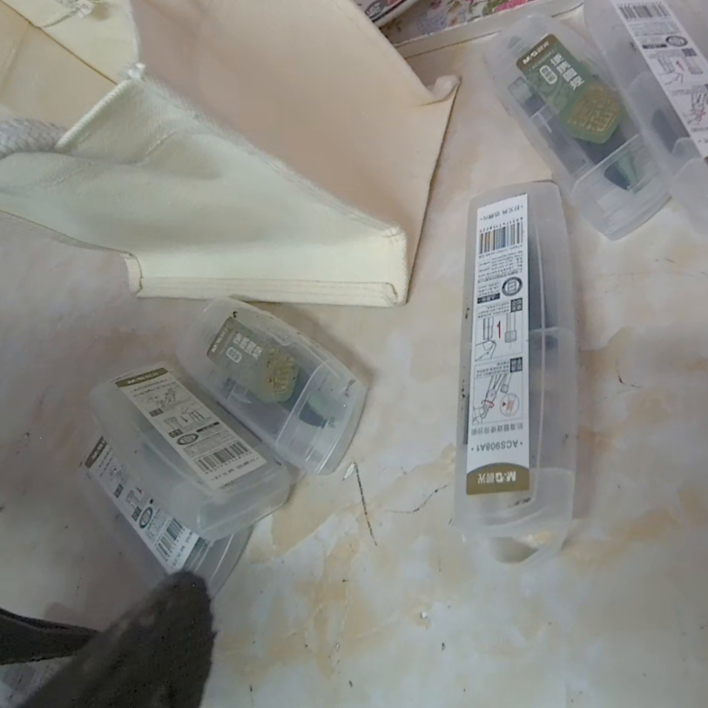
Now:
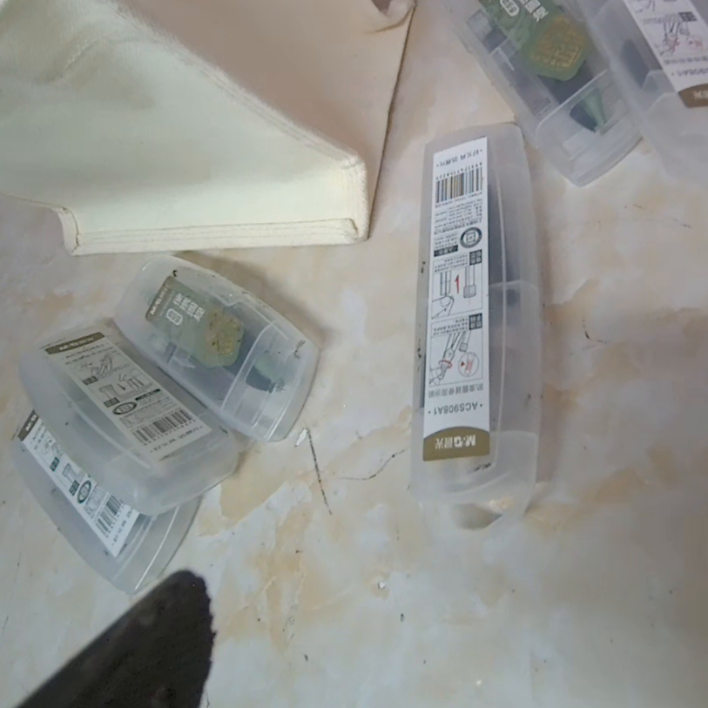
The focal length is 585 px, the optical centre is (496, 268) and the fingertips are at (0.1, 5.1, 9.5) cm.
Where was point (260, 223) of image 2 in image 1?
[308, 280]
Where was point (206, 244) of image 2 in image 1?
[258, 295]
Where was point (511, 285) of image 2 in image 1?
[549, 331]
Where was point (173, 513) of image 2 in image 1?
[228, 539]
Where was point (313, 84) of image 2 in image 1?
[363, 157]
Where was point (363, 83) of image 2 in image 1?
[408, 155]
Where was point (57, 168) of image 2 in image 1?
[129, 224]
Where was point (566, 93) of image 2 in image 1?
[600, 155]
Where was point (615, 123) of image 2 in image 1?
[646, 183]
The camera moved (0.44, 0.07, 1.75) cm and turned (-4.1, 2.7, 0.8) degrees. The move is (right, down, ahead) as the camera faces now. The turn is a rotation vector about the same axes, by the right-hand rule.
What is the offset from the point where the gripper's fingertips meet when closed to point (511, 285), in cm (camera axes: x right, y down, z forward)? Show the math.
Match in image 1: (549, 331)
Lens distortion: small
With the camera's turn undone = (549, 331) rotated by (4.1, -2.7, -0.8) degrees = (522, 288)
Disparity in x = 522 - 511 = 11 px
Pixels from centre = 522 - 496 = 26 px
Depth = (focal length × move right - pixels from centre × move ahead) / disparity = (585 × 0.44 - 26 × 1.75) / 11 = (257.4 - 45.5) / 11 = 211.9 / 11 = 19.3 cm
Right of the camera = (x - centre x) × depth / focal length = (511 - 496) × 19.3 / 585 = 0.5 cm
Down from the camera = (y - centre y) × depth / focal length = (285 - 268) × 19.3 / 585 = 0.6 cm
Offset = (right, down, depth) - fingertips = (0.5, 0.6, 19.3) - (0.1, 5.1, 9.5) = (0.4, -4.5, 9.8) cm
Between the fingers? no
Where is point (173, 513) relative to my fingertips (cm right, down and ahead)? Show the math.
Match in image 1: (228, 539)
Lens distortion: small
With the camera's turn undone = (228, 539) rotated by (4.1, -2.7, -0.8) degrees = (206, 499)
Disparity in x = 206 - 173 = 33 px
Pixels from centre = 206 - 496 = -290 px
Depth = (focal length × move right - pixels from centre × move ahead) / disparity = (585 × 0.44 - (-290) × 1.75) / 33 = (257.4 - (-507.5)) / 33 = 764.9 / 33 = 23.2 cm
Right of the camera ≈ -12.8 cm
Down from the camera ≈ 9.1 cm
Offset = (right, down, depth) - fingertips = (-12.8, 9.1, 23.2) - (0.1, 5.1, 9.5) = (-12.9, 4.0, 13.7) cm
Between the fingers? no
